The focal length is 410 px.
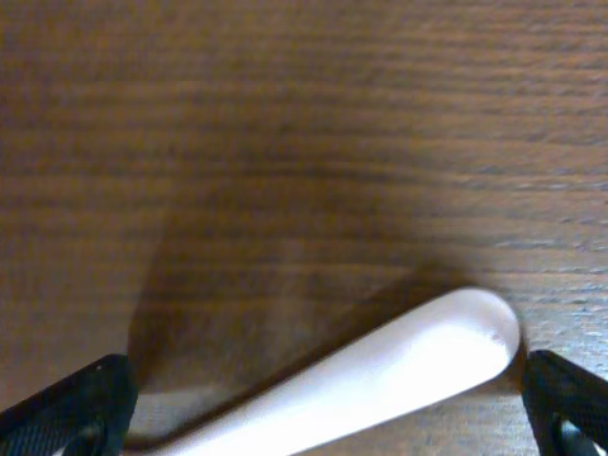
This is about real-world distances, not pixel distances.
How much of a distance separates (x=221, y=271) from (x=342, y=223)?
0.03m

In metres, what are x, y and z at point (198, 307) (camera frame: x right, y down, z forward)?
(-0.026, 0.019, 0.102)

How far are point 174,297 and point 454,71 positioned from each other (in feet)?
0.28

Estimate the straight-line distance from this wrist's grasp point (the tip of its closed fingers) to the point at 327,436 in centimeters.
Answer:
1.8

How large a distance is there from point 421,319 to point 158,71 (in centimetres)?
8.4

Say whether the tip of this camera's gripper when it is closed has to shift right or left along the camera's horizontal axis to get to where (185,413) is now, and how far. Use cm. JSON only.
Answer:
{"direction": "left", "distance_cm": 3.5}

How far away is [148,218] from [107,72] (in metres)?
0.04

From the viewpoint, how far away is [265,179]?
98 mm

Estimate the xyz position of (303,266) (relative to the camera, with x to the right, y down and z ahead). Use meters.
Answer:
(0.000, 0.009, 0.099)

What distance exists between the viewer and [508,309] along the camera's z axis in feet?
0.31

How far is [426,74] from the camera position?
0.303 feet

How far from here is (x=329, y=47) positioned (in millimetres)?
94

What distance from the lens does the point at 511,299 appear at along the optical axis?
95 mm

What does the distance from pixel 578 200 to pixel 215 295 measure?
0.293 feet

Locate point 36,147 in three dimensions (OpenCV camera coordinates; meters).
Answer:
(-0.064, -0.019, 0.102)

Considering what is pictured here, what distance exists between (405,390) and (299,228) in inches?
1.82

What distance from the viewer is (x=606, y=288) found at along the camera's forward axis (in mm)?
93

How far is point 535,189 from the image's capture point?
0.09 meters

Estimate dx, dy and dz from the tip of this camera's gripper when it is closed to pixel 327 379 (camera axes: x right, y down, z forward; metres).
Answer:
(0.000, 0.003, 0.004)

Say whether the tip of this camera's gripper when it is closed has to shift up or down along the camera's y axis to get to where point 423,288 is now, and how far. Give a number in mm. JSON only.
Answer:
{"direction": "up", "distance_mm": 20}

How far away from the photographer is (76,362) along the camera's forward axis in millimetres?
106

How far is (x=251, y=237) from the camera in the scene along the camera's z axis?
0.10 m
